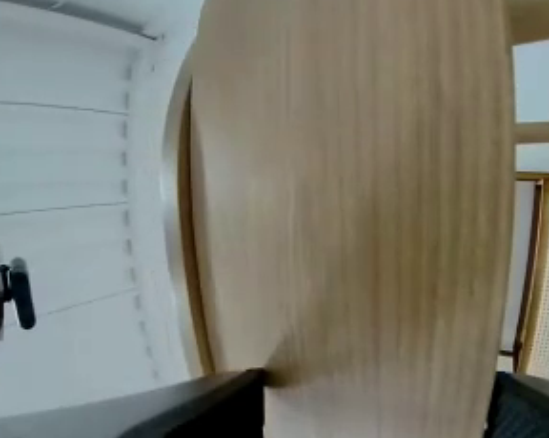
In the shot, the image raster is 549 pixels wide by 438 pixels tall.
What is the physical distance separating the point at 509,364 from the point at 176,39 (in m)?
2.834

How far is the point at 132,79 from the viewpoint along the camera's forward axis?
7.930 feet

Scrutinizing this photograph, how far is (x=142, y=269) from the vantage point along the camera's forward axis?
8.142 ft

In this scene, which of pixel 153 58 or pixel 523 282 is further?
pixel 153 58

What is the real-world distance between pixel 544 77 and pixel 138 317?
3.160 m

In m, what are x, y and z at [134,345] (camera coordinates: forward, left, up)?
(2.522, 1.303, -1.084)

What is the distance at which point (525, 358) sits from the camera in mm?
545

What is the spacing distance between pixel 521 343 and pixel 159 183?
8.480ft

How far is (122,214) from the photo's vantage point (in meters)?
2.487

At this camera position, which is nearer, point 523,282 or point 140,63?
point 523,282

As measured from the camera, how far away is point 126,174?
2.484m

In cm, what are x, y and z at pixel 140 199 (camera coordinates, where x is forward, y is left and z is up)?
(234.1, 105.6, 16.0)

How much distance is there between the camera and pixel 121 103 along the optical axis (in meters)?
2.402

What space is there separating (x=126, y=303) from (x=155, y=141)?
4.431ft

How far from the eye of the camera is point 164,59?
2.212 m

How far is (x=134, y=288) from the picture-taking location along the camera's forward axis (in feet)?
8.378
